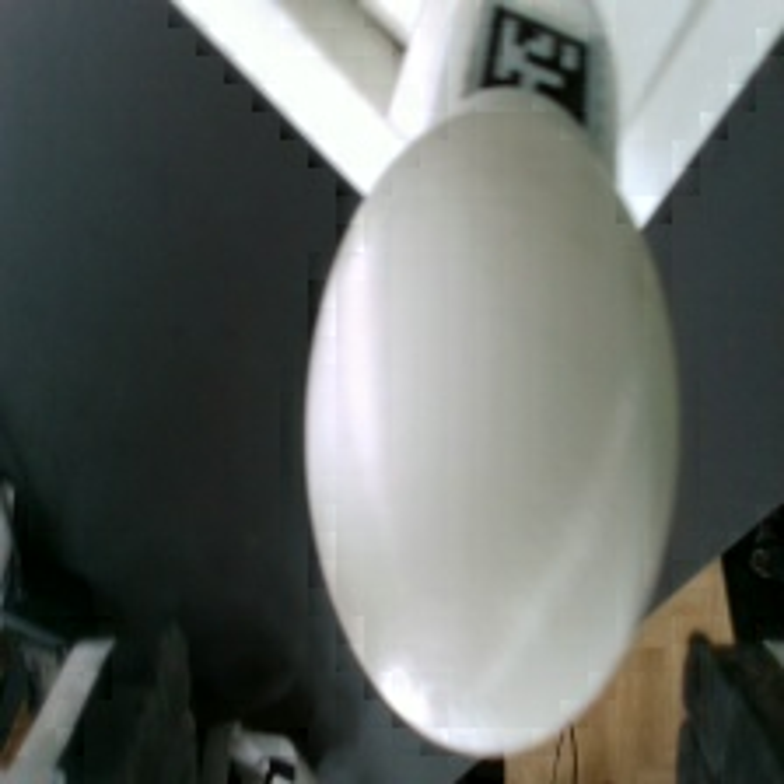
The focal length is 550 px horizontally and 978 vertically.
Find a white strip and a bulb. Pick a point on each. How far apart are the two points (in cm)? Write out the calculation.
White strip: pixel (288, 54), depth ≈ 18.7 cm
Bulb: pixel (491, 407), depth ≈ 7.8 cm
Difference across the image ≈ 8.2 cm
Depth difference = 18.7 - 7.8 = 10.9 cm
Total distance = sqrt(difference across the image^2 + depth difference^2) = sqrt(8.2^2 + 10.9^2) = 13.6 cm
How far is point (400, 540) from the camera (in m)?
0.081
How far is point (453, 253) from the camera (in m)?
0.081
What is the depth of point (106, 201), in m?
0.270
